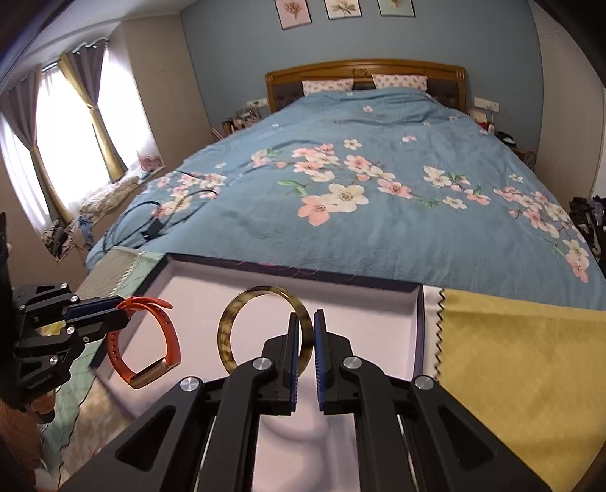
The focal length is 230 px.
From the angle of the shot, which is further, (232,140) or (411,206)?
(232,140)

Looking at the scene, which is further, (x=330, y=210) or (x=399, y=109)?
(x=399, y=109)

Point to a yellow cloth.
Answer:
(522, 359)

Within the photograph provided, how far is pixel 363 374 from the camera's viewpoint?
0.227 feet

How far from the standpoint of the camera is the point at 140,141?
5.886 ft

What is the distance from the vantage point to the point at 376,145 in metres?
0.71

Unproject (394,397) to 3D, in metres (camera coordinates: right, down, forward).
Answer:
(0.030, 0.045, 0.064)

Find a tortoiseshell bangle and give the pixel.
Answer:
(227,325)

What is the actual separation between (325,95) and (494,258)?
5.681ft

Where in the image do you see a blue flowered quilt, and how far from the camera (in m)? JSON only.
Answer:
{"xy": [378, 189], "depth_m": 0.480}

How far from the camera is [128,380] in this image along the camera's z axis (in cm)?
12.2

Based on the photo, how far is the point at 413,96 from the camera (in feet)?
3.88

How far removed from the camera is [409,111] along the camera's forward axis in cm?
112.3

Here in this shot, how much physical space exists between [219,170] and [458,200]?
875mm

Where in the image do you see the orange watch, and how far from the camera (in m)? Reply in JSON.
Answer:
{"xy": [166, 333], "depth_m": 0.135}

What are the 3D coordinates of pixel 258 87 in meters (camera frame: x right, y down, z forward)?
(-0.465, -1.783, 1.860)

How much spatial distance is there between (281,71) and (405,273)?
2.25 metres

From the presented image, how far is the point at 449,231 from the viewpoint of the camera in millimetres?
358

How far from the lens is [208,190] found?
75.0 cm

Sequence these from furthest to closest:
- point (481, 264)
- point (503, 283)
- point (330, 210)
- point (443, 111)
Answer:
point (443, 111) → point (330, 210) → point (481, 264) → point (503, 283)

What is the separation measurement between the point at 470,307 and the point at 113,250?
607 millimetres
